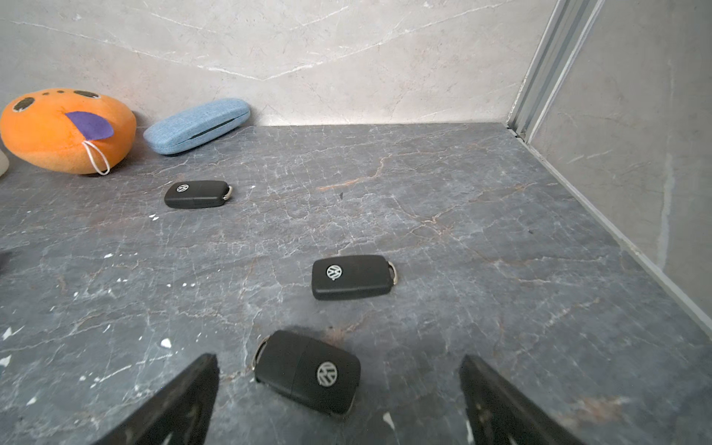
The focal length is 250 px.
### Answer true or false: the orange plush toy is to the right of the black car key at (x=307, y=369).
false

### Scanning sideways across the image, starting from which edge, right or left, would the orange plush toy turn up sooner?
left

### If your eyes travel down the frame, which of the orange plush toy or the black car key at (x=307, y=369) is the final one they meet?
the black car key

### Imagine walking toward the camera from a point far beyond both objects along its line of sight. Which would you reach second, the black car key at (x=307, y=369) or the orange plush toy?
the black car key

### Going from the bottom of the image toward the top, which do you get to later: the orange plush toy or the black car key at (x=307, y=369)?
the orange plush toy

